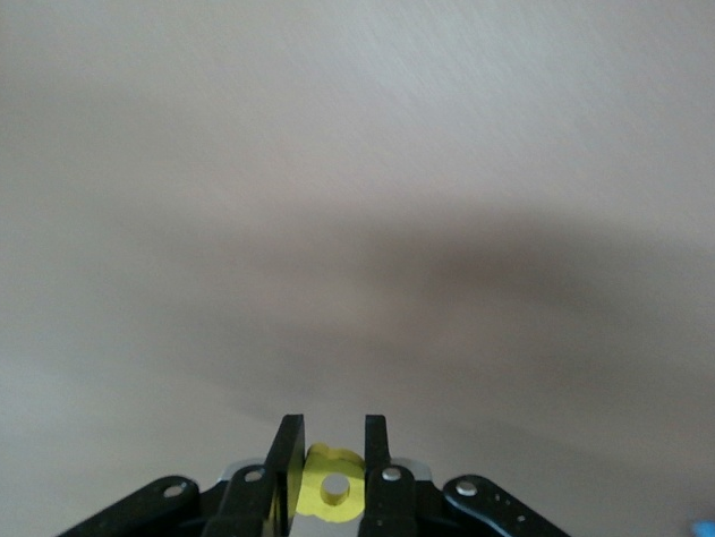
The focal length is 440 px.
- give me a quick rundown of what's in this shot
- a black two-fingered gripper at the bottom is pinching a small yellow piece with a round hole in it. behind it is a plain pale grey surface with a soft, dark shadow across it. a bit of something blue peeks in at the bottom right corner.
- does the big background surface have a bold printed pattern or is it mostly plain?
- mostly plain
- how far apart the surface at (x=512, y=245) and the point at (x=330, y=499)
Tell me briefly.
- My estimate is 11.5cm.
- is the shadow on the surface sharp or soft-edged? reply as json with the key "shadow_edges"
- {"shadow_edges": "soft"}
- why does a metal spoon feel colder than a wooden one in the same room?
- metal conducts heat away from your hand faster than wood does.
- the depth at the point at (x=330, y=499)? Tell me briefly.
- I'd say 15.6cm.
